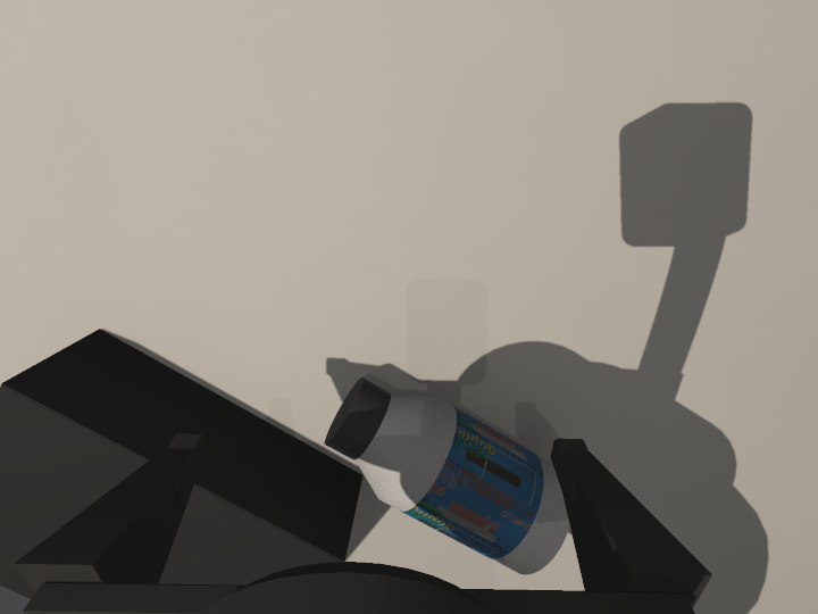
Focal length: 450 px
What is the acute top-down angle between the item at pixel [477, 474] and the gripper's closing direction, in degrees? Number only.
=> 32
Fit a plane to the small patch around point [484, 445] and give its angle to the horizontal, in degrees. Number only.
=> 72
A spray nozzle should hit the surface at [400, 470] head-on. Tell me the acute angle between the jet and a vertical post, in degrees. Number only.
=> 30
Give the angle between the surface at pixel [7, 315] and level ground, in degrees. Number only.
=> 0
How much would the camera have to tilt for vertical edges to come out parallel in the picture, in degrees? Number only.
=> 70
